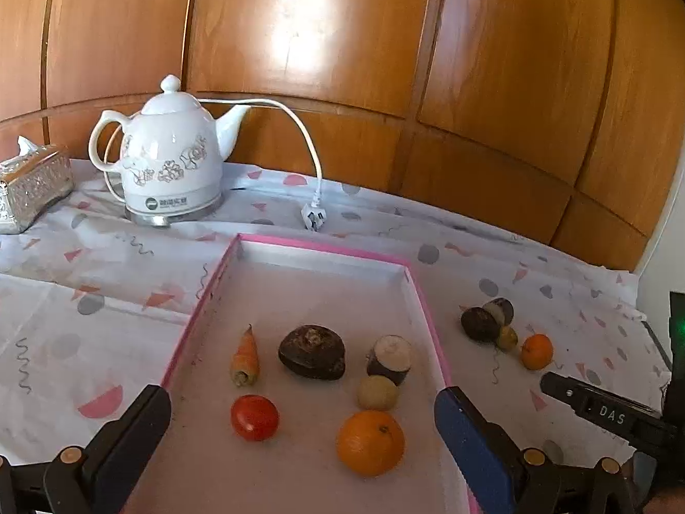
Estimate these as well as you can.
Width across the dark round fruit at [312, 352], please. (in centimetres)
4.6 cm
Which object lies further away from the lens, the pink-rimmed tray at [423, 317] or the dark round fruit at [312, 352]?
the pink-rimmed tray
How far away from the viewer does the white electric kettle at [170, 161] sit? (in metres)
0.335 m
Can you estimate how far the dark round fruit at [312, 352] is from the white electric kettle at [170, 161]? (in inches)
11.3 in
